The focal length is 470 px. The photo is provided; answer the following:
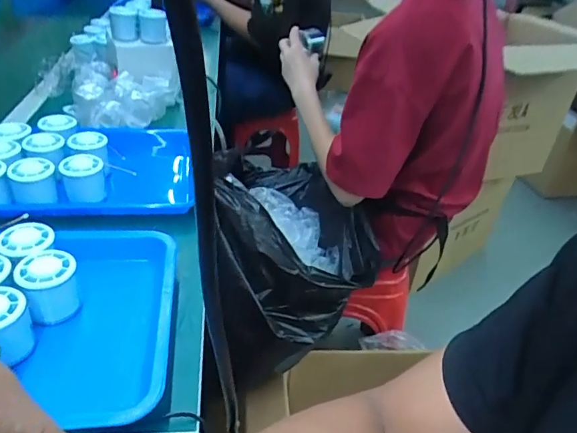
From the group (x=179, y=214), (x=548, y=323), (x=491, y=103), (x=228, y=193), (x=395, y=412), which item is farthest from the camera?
(x=491, y=103)

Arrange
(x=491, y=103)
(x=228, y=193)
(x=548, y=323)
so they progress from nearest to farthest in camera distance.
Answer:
(x=548, y=323)
(x=228, y=193)
(x=491, y=103)

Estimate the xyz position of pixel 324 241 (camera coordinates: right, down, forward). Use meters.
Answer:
(0.078, 0.053, 1.008)

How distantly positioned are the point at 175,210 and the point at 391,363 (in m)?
0.587

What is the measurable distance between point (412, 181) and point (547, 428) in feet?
2.141

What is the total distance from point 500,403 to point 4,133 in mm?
740

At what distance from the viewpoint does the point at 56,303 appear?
490mm

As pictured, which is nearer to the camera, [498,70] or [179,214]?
[179,214]

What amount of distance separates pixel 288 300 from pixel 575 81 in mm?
1263

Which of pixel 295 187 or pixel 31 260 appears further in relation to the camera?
pixel 295 187

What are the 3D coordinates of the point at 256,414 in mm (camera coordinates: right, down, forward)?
(-63, 385, 920)

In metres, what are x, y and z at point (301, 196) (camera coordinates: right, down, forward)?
(0.029, -0.046, 1.064)

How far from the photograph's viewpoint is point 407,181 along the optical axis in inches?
33.71

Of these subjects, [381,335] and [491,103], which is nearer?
[491,103]

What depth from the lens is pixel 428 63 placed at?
0.853 meters

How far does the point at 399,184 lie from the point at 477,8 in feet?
1.035

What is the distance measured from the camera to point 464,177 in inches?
34.49

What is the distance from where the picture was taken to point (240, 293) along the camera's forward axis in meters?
0.815

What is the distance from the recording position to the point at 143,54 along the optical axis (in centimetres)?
102.7

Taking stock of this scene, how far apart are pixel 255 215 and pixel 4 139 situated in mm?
388

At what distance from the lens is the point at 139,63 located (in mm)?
1034

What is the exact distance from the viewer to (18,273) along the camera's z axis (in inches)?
18.71

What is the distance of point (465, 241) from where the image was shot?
5.759 feet
